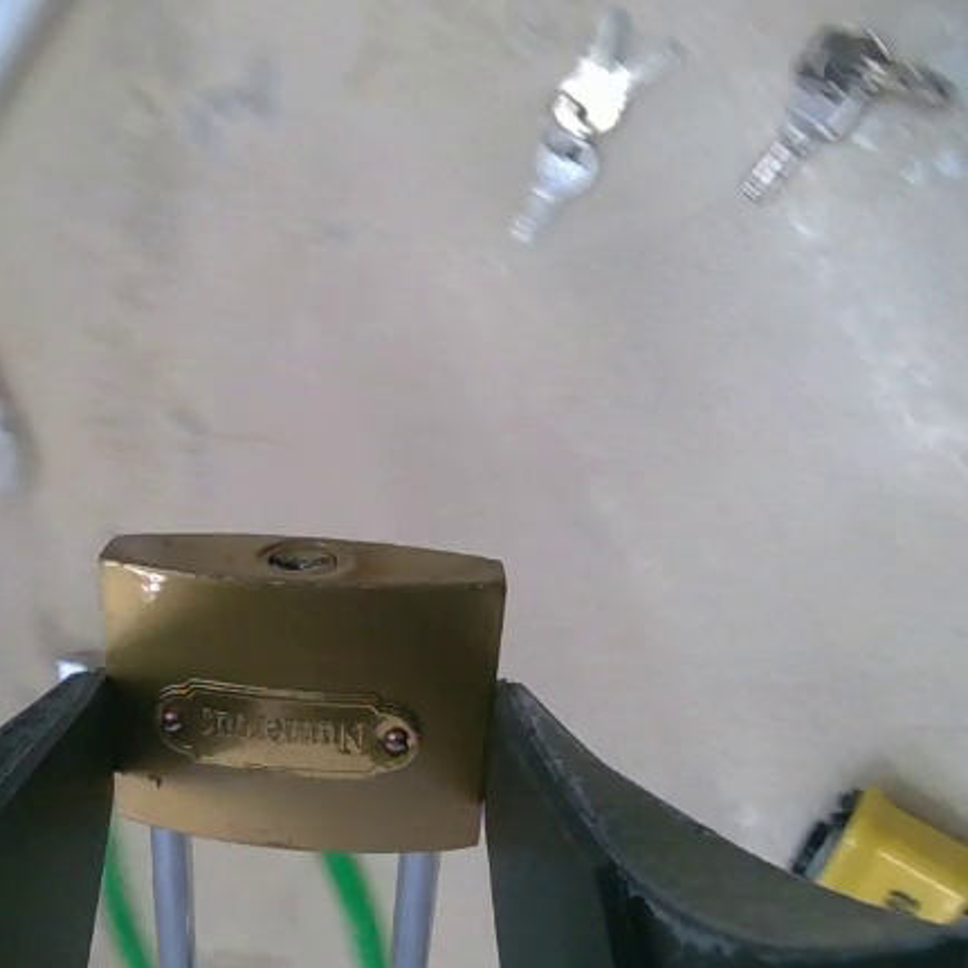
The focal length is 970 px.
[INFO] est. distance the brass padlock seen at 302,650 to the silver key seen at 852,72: 25.5 centimetres
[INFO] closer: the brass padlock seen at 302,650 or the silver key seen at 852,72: the brass padlock
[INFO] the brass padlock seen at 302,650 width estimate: 5.3 centimetres
